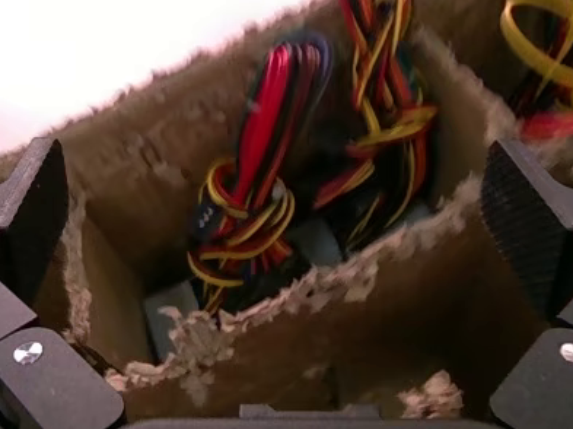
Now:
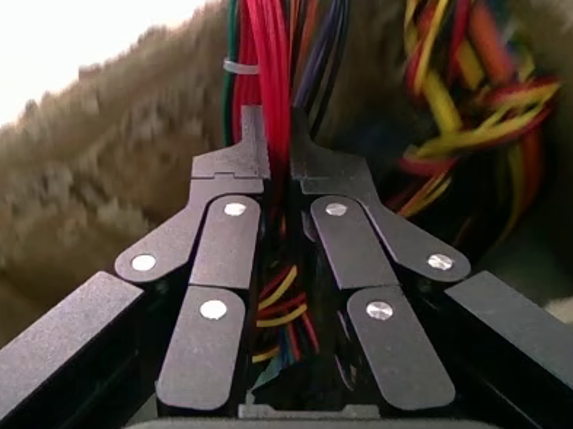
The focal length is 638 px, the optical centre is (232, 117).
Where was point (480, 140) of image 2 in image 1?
[392, 138]
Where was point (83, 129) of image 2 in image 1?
[154, 111]
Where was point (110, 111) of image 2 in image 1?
[171, 102]
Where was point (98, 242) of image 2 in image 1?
[148, 189]
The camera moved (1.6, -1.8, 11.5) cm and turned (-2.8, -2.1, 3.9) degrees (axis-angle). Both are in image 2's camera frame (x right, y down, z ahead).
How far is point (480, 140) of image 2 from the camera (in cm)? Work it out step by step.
Match in image 1: (392, 138)
Lens distortion: small
Corrected for the turn = (392, 138) rotated by (2.8, 2.1, -3.9) degrees = (417, 95)
Disparity in x = 417 - 480 = -63 px
Pixels from centre = 417 - 232 = 185 px
Depth = (focal length * move right - pixels from centre * move ahead) / disparity = (638 * 1.6 - 185 * 11.5) / (-63) = (1020.8 - 2127.5) / (-63) = -1106.7 / (-63) = 17.6 cm
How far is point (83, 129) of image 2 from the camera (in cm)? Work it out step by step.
Match in image 1: (154, 111)
Lens distortion: small
Corrected for the turn = (154, 111) rotated by (2.8, 2.1, -3.9) degrees = (176, 84)
Disparity in x = 176 - 83 = 93 px
Pixels from centre = 176 - 232 = -56 px
Depth = (focal length * move right - pixels from centre * move ahead) / disparity = (638 * 1.6 - (-56) * 11.5) / 93 = (1020.8 - (-644)) / 93 = 1664.8 / 93 = 17.9 cm
